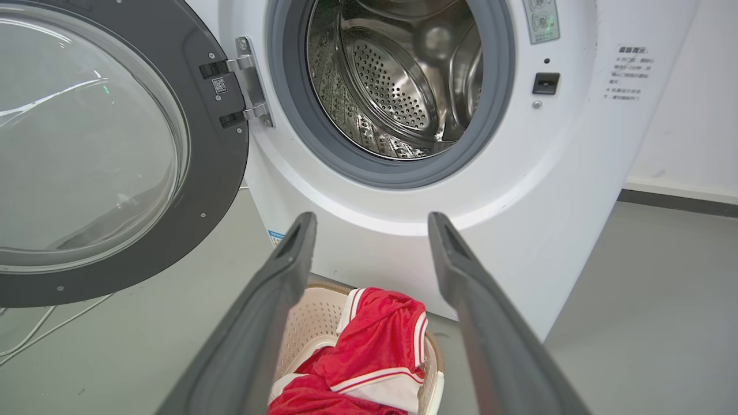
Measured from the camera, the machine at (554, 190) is 337 mm away.
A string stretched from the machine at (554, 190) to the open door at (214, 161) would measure 477 mm.
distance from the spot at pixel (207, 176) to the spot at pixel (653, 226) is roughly 1096 mm
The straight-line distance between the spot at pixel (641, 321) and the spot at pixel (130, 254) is 938 mm.
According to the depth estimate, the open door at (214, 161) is 443 mm from the camera.
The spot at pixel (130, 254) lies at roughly 408 mm from the camera.
